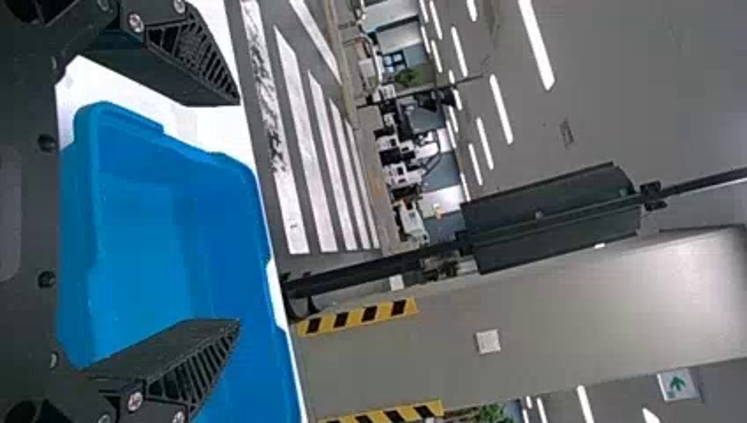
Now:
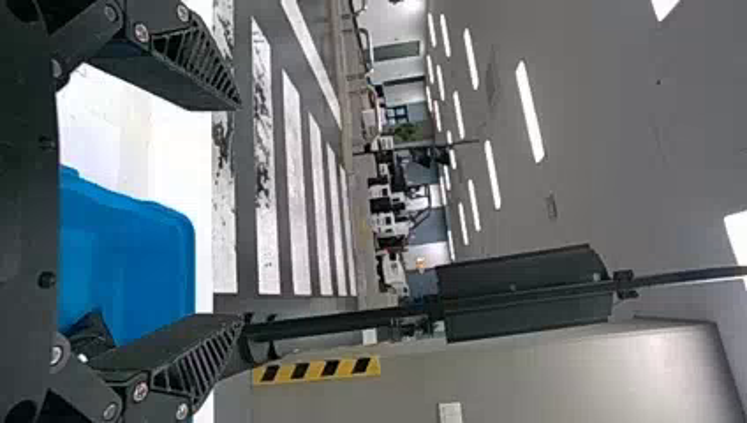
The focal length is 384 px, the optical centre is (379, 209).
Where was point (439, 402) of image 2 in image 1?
[477, 332]
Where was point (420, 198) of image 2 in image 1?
[429, 144]
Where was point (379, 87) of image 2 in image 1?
[373, 34]
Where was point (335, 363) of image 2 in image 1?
[373, 309]
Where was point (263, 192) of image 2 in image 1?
[277, 156]
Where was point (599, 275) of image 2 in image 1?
[626, 191]
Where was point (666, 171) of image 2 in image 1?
[688, 77]
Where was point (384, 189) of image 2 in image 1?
[392, 139]
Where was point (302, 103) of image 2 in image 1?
[298, 60]
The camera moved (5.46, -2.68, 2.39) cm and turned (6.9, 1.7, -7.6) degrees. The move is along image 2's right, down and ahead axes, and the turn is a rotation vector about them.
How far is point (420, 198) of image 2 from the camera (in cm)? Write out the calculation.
In image 1: (429, 144)
Lens distortion: small
Without the rotation = (429, 144) rotated by (-6.9, -1.7, 7.6) degrees = (422, 197)
Shift in x = 422 - 420 = 2 px, too small to triangulate
Estimated depth ~ 965.4 cm
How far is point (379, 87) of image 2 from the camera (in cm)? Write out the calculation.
In image 1: (373, 34)
Lens distortion: small
Without the rotation = (373, 34) rotated by (-6.9, -1.7, 7.6) degrees = (381, 87)
Shift in x = 381 - 379 = 2 px, too small to triangulate
Estimated depth ~ 853.5 cm
